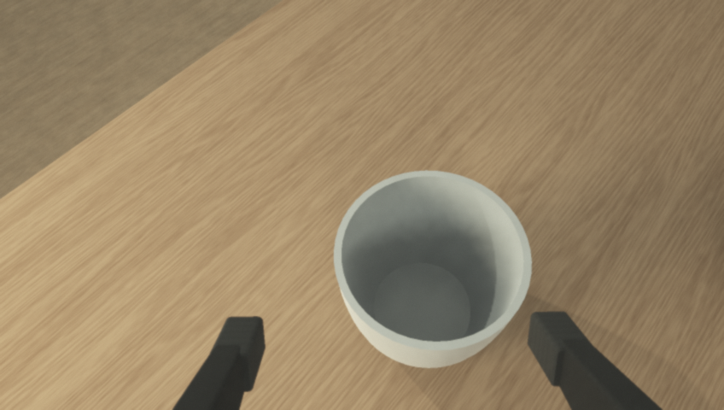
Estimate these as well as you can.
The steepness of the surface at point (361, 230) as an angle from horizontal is 88°.
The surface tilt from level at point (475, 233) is 85°.
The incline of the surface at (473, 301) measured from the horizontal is 68°.
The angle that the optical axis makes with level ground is 59°.
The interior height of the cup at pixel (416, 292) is 3.4 inches.
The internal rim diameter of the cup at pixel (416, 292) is 3.4 inches.
